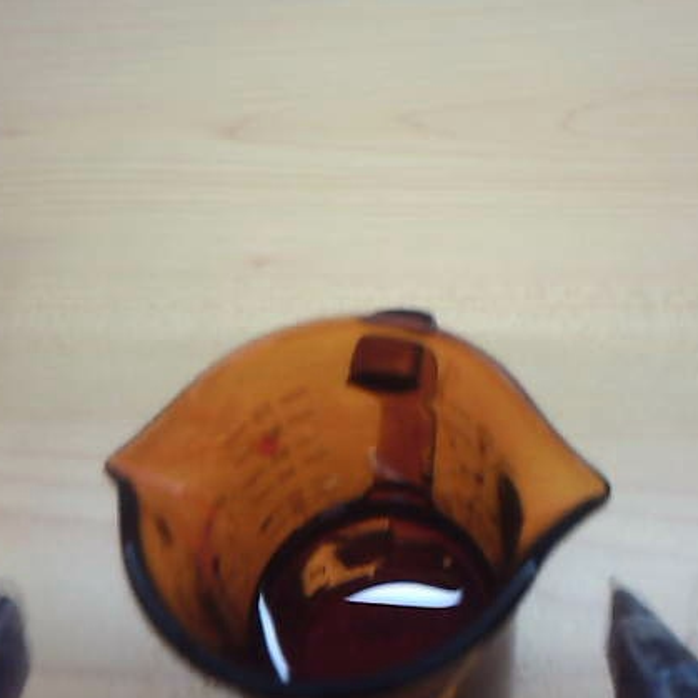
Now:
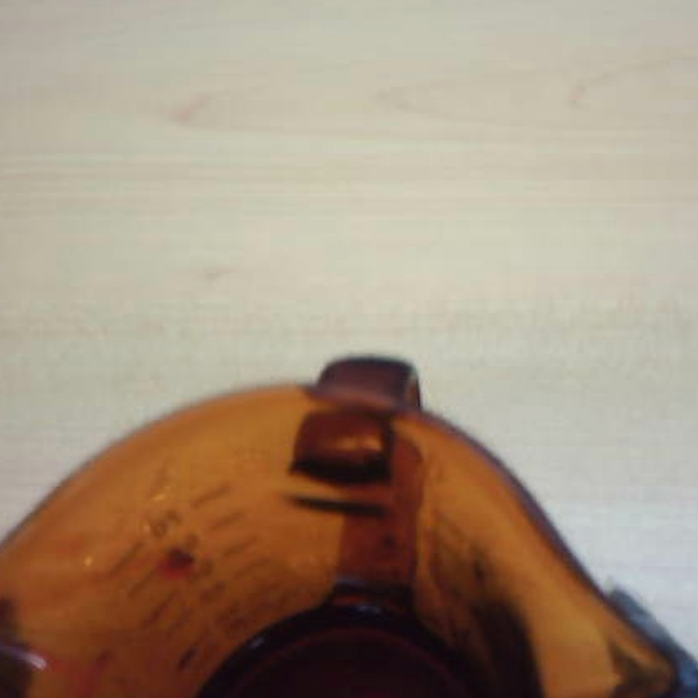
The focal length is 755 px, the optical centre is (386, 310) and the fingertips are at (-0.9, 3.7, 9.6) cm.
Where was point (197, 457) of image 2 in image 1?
[284, 366]
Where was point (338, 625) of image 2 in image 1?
[373, 516]
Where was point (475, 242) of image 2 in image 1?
[480, 239]
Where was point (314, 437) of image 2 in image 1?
[366, 353]
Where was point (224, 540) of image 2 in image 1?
[298, 431]
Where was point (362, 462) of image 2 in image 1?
[399, 373]
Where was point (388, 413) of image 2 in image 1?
[421, 333]
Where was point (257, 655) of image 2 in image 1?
[314, 532]
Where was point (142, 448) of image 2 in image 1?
[246, 357]
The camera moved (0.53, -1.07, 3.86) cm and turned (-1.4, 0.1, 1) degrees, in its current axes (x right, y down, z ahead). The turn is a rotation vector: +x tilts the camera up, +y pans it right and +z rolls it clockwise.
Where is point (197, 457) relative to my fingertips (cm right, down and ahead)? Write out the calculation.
Same point in image 1: (284, 366)
Lens distortion: small
With the camera's turn undone = (284, 366) rotated by (1.4, -0.1, -1) degrees = (284, 349)
Disparity in y = 349 - 457 = -108 px
Pixels from centre = 349 - 310 = 39 px
Depth = (focal length × move down - pixels from centre × move ahead) / disparity = (755 × (-1.07) - 39 × 3.86) / (-108) = (-807.85 - 150.54) / (-108) = -958.39 / (-108) = 8.9 cm
Right of the camera = (x - centre x) × depth / focal length = (197 - 386) × 8.9 / 755 = -2.2 cm
Down from the camera = (y - centre y) × depth / focal length = (457 - 310) × 8.9 / 755 = 1.7 cm
Offset = (right, down, depth) - fingertips = (-2.2, 1.7, 8.9) - (-0.9, 3.7, 9.6) = (-1.3, -2.0, -0.7) cm
Between the fingers? no
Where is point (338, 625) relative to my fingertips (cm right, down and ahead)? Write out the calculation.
Same point in image 1: (373, 516)
Lens distortion: small
With the camera's turn undone = (373, 516) rotated by (1.4, -0.1, -1) degrees = (375, 497)
Disparity in y = 497 - 625 = -128 px
Pixels from centre = 497 - 310 = 187 px
Depth = (focal length × move down - pixels from centre × move ahead) / disparity = (755 × (-1.07) - 187 × 3.86) / (-128) = (-807.85 - 721.82) / (-128) = -1529.67 / (-128) = 12.0 cm
Right of the camera = (x - centre x) × depth / focal length = (338 - 386) × 12.0 / 755 = -0.8 cm
Down from the camera = (y - centre y) × depth / focal length = (625 - 310) × 12.0 / 755 = 5.0 cm
Offset = (right, down, depth) - fingertips = (-0.8, 5.0, 12.0) - (-0.9, 3.7, 9.6) = (0.1, 1.3, 2.4) cm
Between the fingers? no
